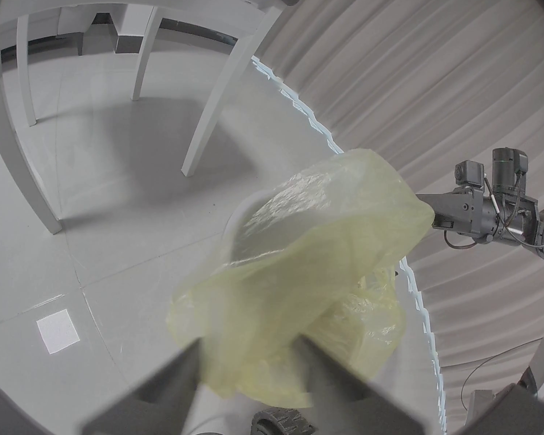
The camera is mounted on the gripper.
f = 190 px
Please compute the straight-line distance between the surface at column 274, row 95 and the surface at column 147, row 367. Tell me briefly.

Approximately 1546 mm.

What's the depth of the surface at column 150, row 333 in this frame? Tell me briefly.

The surface at column 150, row 333 sits about 246 mm away.

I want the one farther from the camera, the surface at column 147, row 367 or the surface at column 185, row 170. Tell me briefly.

My answer is the surface at column 185, row 170.

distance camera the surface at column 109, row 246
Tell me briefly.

Around 273 mm.

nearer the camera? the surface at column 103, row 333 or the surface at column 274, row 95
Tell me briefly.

It looks like the surface at column 103, row 333 is nearer.

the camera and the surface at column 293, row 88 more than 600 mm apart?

Yes.

